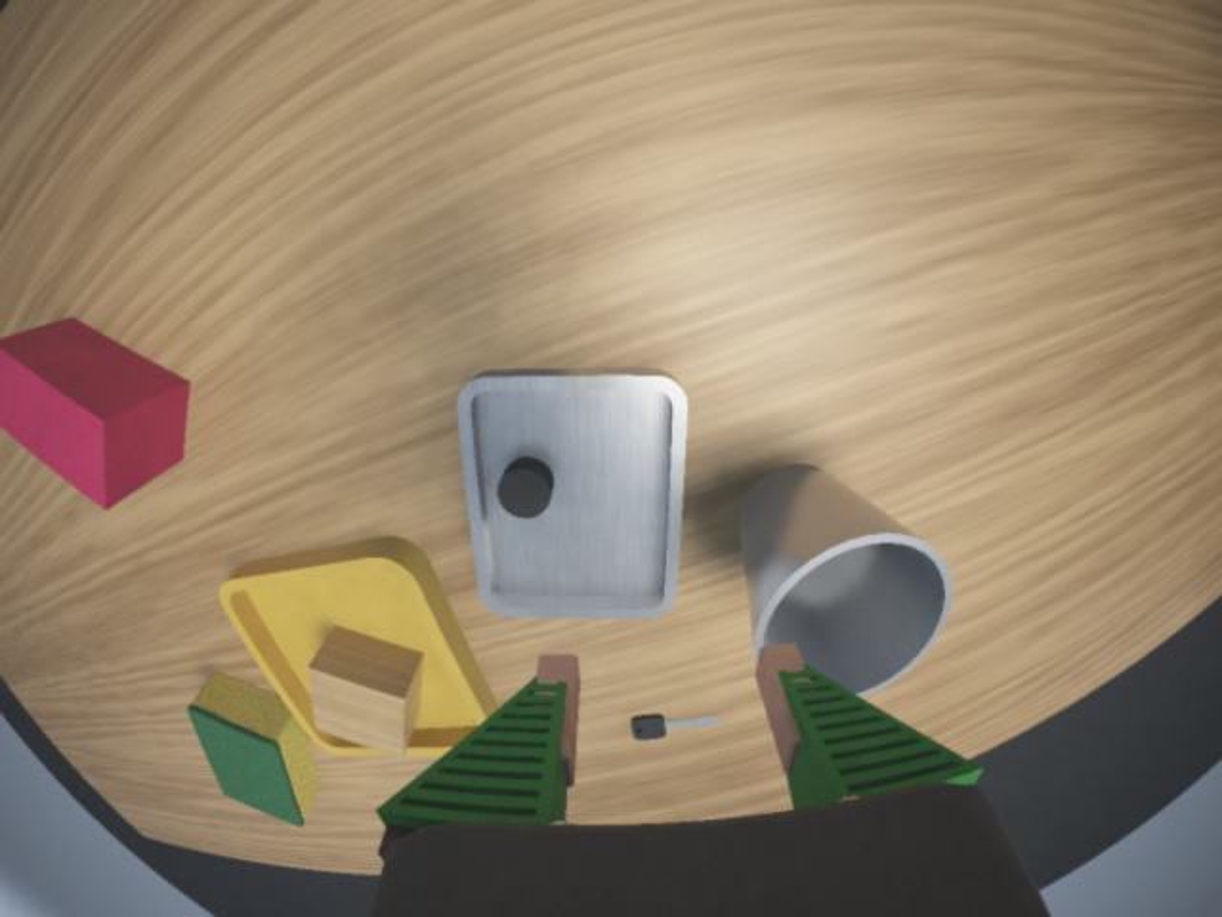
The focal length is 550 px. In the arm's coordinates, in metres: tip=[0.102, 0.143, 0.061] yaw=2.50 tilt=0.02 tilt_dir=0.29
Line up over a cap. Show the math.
Cap: at (526, 488)
Where the gripper would land: (644, 456)
Gap right in the picture ≈ -0.046 m
Gap up in the picture ≈ -0.007 m
Picture right, in the arm's axes = (cos(yaw), sin(yaw)) = (cos(2.50), sin(2.50)) = (-0.801, 0.598)
Picture up, in the arm's axes = (-sin(yaw), cos(yaw)) = (-0.598, -0.801)
Move = gap right × picture right + gap up × picture up = -0.046 × (-0.801, 0.598) + (-0.007) × (-0.598, -0.801) = (0.041, -0.022) m
New position = tip + move = (0.102, 0.143) + (0.041, -0.022) = (0.143, 0.121) m
Distance to move = √(0.041² + (-0.022)²) = 0.047 m
Lined up already (within 0.02 m)? 0.047 ≥ 0.02, so no
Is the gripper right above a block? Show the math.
Block: at (365, 690)
Where the gripper would land: (644, 456)
Gap right in the picture ≈ -0.130 m
Gap up in the picture ≈ -0.101 m
Picture right, in the arm's axes = (cos(yaw), sin(yaw)) = (cos(2.50), sin(2.50)) = (-0.801, 0.598)
Picture up, in the arm's axes = (-sin(yaw), cos(yaw)) = (-0.598, -0.801)
Move = gap right × picture right + gap up × picture up = -0.130 × (-0.801, 0.598) + (-0.101) × (-0.598, -0.801) = (0.165, 0.003) m
New position = tip + move = (0.102, 0.143) + (0.165, 0.003) = (0.267, 0.146) m
Distance to move = √(0.165² + 0.003²) = 0.165 m
Lined up (within 0.02 m)? 0.165 ≥ 0.02, so no
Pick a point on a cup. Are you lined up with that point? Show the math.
Cup: at (846, 597)
Where the gripper would land: (644, 456)
Gap right in the picture ≈ 0.081 m
Gap up in the picture ≈ -0.050 m
Picture right, in the arm's axes = (cos(yaw), sin(yaw)) = (cos(2.50), sin(2.50)) = (-0.801, 0.598)
Picture up, in the arm's axes = (-sin(yaw), cos(yaw)) = (-0.598, -0.801)
Move = gap right × picture right + gap up × picture up = 0.081 × (-0.801, 0.598) + (-0.050) × (-0.598, -0.801) = (-0.035, 0.088) m
New position = tip + move = (0.102, 0.143) + (-0.035, 0.088) = (0.067, 0.231) m
Distance to move = √((-0.035)² + 0.088²) = 0.095 m
Lined up (within 0.02 m)? 0.095 ≥ 0.02, so no
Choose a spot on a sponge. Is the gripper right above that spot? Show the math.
Sponge: at (254, 747)
Where the gripper would land: (644, 456)
Gap right in the picture ≈ -0.231 m
Gap up in the picture ≈ -0.167 m
Picture right, in the arm's axes = (cos(yaw), sin(yaw)) = (cos(2.50), sin(2.50)) = (-0.801, 0.598)
Picture up, in the arm's axes = (-sin(yaw), cos(yaw)) = (-0.598, -0.801)
Move = gap right × picture right + gap up × picture up = -0.231 × (-0.801, 0.598) + (-0.167) × (-0.598, -0.801) = (0.285, -0.004) m
New position = tip + move = (0.102, 0.143) + (0.285, -0.004) = (0.387, 0.139) m
Distance to move = √(0.285² + (-0.004)²) = 0.285 m
Lined up (within 0.02 m)? 0.285 ≥ 0.02, so no
